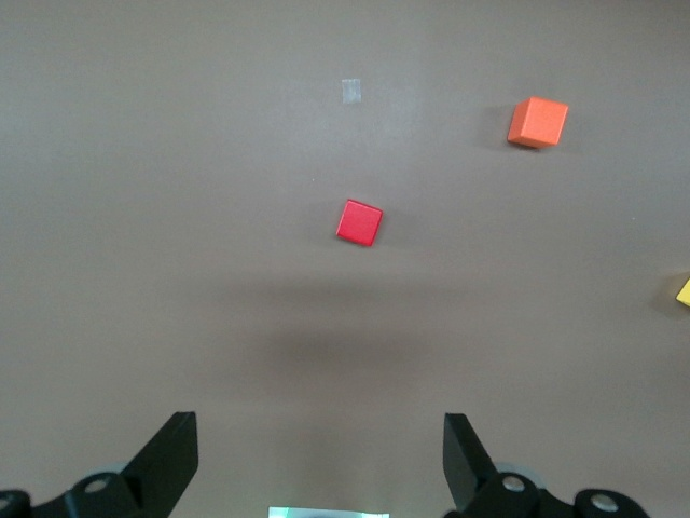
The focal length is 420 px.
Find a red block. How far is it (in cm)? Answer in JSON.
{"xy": [360, 220], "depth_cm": 56.2}
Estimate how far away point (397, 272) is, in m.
0.603
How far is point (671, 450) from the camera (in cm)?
65.1
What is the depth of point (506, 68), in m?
0.552
